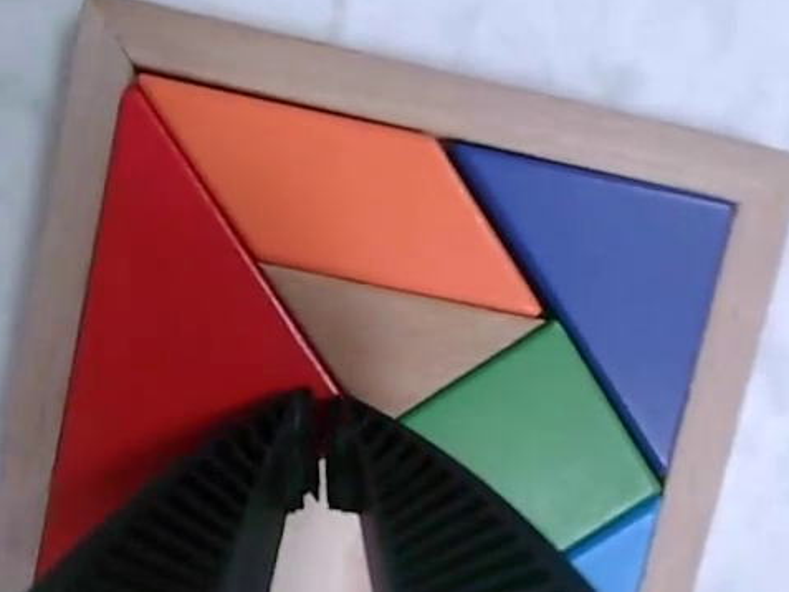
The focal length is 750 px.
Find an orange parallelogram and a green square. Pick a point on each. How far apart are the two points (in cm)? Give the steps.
Orange parallelogram: at (334, 195), depth ≈ 12.1 cm
Green square: at (533, 435), depth ≈ 12.6 cm
Difference across the image ≈ 5.2 cm
Depth difference = 12.6 - 12.1 = 0.5 cm
Distance = √(difference across the image² + depth difference²) = √(5.2² + 0.5²) = 5.2 cm
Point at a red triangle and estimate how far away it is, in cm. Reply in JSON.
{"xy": [169, 321], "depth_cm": 12.4}
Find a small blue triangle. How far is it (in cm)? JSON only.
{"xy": [619, 556], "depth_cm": 12.9}
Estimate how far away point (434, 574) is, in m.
0.09
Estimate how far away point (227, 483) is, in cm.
10.4
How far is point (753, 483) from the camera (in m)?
0.13
